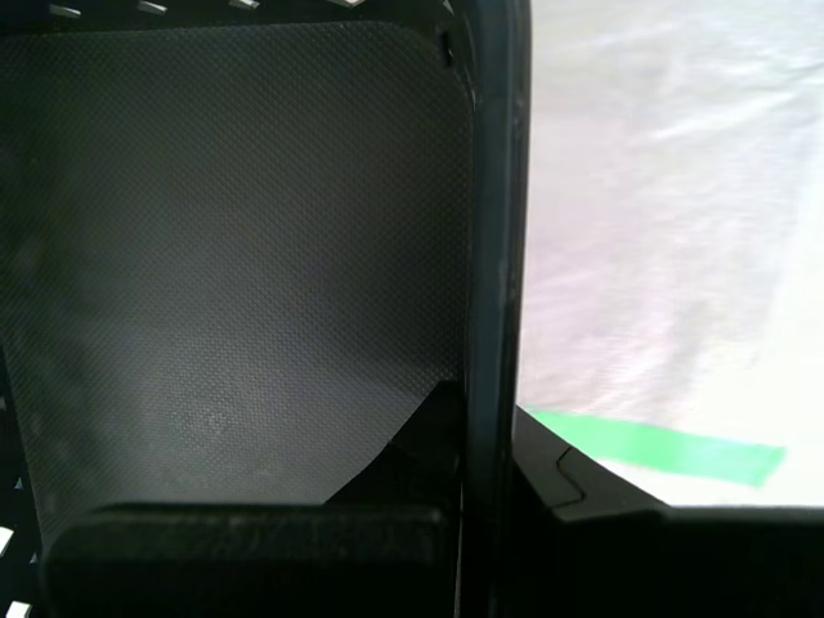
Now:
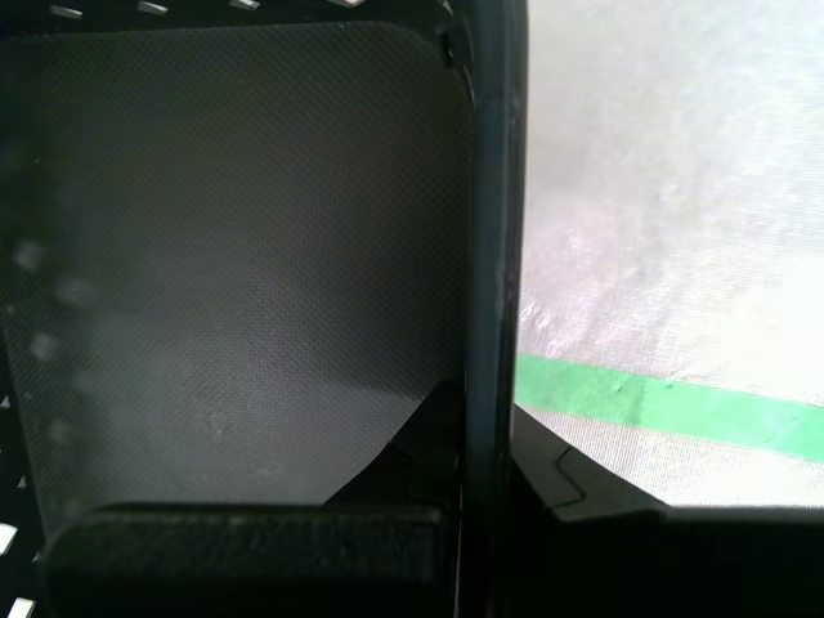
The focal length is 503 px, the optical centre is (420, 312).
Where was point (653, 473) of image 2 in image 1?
hidden
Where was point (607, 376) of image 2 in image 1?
hidden
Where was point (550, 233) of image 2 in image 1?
hidden
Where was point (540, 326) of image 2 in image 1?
hidden
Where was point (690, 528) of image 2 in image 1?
on the gripper
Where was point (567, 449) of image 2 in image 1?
on the gripper
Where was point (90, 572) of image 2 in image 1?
on the gripper
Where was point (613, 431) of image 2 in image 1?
hidden
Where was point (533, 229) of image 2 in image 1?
hidden
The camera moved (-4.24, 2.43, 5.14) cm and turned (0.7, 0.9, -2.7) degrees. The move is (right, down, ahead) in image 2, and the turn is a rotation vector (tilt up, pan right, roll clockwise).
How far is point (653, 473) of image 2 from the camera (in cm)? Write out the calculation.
In image 1: hidden, so can't triangulate
Depth by eye ≈ 17.5 cm
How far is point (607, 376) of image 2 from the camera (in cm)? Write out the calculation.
In image 1: hidden, so can't triangulate
Depth by eye ≈ 17.2 cm
